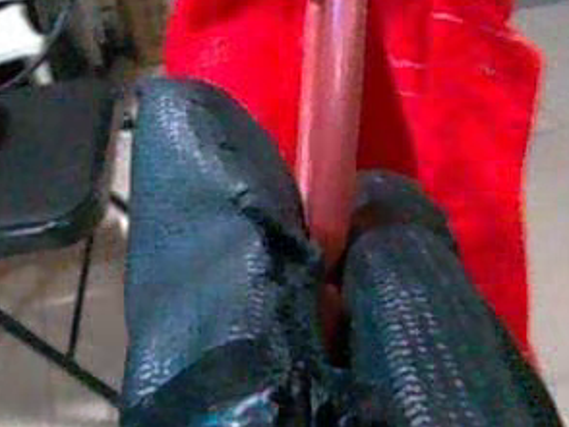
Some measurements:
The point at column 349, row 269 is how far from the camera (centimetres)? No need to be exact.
7 cm or so.
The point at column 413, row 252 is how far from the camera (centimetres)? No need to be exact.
7 cm or so.
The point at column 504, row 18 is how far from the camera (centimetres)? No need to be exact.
16 cm or so.
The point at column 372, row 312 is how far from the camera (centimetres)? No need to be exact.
7 cm or so.
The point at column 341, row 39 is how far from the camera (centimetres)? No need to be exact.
8 cm or so.
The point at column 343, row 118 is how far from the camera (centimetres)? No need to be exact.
8 cm or so.
